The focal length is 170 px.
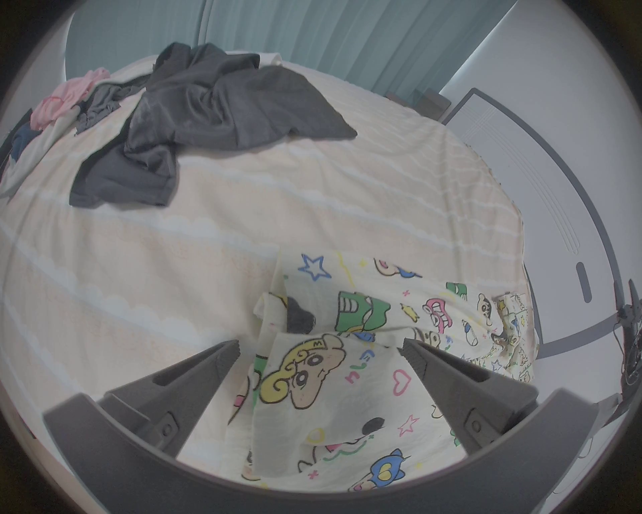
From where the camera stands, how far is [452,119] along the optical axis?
79.5 centimetres

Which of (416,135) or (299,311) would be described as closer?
(299,311)

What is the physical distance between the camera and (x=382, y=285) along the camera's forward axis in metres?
0.15

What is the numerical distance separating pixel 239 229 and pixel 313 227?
0.217ft

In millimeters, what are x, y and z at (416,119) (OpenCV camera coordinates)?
(427, -605, 578)

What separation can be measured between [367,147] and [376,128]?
0.537 feet

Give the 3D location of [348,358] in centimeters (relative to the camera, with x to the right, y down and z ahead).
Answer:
(1.8, 6.4, 9.9)

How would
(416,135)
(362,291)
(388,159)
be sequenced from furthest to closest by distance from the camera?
(416,135) → (388,159) → (362,291)

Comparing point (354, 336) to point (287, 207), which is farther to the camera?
point (287, 207)

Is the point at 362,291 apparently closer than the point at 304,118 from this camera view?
Yes

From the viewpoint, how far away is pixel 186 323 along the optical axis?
0.09 m

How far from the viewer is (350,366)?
99 mm

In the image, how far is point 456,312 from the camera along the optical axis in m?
0.17

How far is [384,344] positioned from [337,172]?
203mm

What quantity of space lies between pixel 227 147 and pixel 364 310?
0.673 feet

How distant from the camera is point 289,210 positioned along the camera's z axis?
0.16m

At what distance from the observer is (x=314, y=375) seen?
0.303ft

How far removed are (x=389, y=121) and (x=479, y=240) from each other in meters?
0.48

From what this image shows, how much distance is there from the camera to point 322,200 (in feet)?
0.60

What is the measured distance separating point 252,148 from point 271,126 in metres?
0.04

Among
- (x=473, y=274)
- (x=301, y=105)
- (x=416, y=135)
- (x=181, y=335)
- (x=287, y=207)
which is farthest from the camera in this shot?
(x=416, y=135)

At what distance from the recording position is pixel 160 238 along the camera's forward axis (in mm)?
108

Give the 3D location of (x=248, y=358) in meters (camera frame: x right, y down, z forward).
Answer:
(-0.048, 0.067, 0.101)
